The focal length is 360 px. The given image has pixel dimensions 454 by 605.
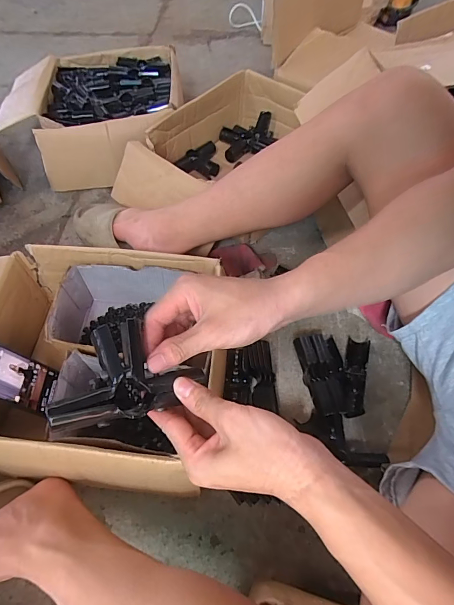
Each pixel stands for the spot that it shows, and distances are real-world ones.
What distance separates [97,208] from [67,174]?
0.659 ft

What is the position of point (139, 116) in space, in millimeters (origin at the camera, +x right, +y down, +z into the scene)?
(-193, -395, 778)

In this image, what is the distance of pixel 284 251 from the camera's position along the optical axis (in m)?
0.746

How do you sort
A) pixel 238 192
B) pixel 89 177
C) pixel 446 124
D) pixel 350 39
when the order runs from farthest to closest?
pixel 350 39
pixel 89 177
pixel 238 192
pixel 446 124

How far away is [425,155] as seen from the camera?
45.5 centimetres

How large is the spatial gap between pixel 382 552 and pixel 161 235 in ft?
1.667

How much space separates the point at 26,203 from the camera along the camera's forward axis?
31.87 inches

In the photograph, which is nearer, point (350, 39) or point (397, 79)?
point (397, 79)

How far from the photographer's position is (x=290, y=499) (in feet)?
0.817

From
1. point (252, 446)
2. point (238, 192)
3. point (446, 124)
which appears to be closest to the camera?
point (252, 446)

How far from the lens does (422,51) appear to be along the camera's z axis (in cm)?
65.6

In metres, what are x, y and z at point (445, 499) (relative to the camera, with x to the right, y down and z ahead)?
(0.211, 0.194, 0.371)

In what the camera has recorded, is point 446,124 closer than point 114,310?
Yes

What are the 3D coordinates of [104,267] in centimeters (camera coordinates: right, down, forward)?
(-19.7, -5.4, 55.7)

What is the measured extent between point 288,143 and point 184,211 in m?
0.185

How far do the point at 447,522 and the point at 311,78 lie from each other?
3.023 ft

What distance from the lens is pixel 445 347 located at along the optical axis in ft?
1.553

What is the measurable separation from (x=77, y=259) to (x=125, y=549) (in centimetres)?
41.2

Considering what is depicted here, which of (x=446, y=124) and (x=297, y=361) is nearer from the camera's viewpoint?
(x=446, y=124)

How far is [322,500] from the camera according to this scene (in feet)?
0.786

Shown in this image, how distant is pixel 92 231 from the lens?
669 mm

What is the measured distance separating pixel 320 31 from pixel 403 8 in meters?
0.649

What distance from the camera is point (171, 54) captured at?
934 millimetres
